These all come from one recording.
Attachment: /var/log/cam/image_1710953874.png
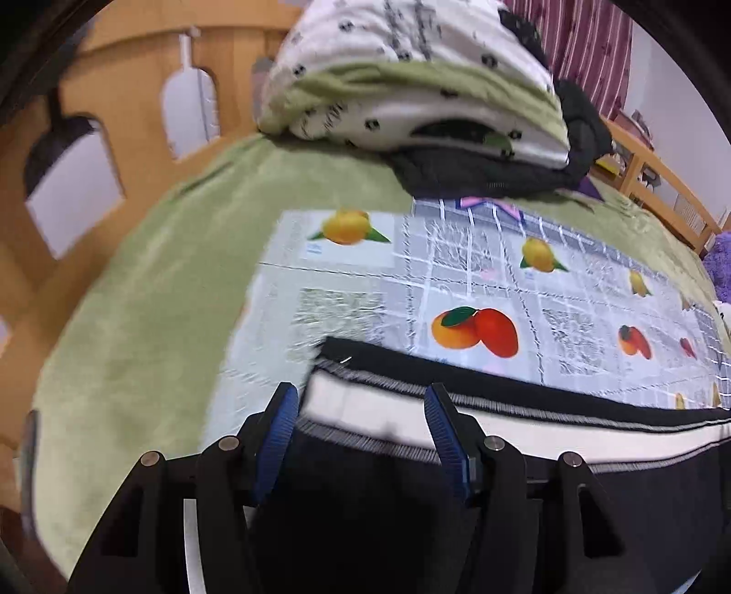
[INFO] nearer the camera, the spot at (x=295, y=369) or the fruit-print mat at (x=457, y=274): The spot at (x=295, y=369)
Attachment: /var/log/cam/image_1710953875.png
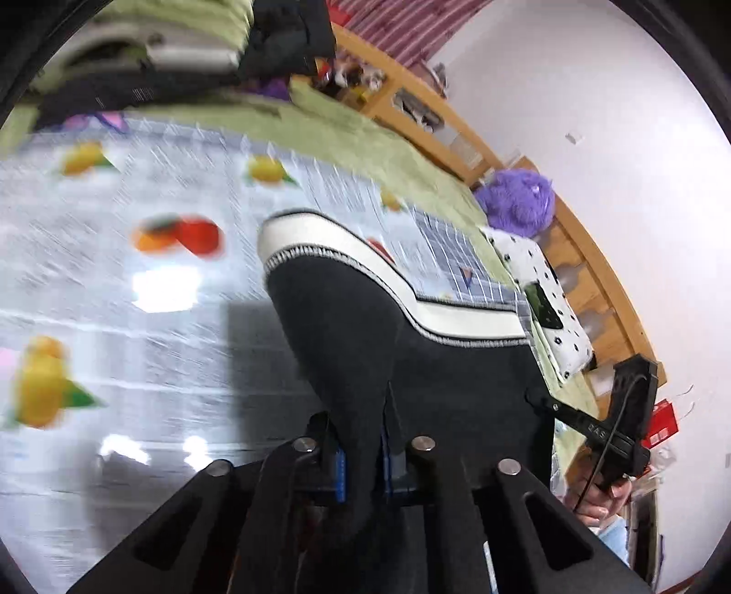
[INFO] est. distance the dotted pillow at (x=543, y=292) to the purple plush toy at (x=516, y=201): 475 millimeters
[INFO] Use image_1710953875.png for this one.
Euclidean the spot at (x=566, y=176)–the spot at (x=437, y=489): 1665 millimeters
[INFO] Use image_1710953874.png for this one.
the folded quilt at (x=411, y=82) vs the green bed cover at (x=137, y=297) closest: The green bed cover
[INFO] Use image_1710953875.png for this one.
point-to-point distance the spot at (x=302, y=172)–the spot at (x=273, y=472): 407 millimeters
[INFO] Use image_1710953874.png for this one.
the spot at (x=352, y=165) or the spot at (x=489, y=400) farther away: The spot at (x=352, y=165)
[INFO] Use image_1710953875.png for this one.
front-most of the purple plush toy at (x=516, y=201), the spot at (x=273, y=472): The spot at (x=273, y=472)
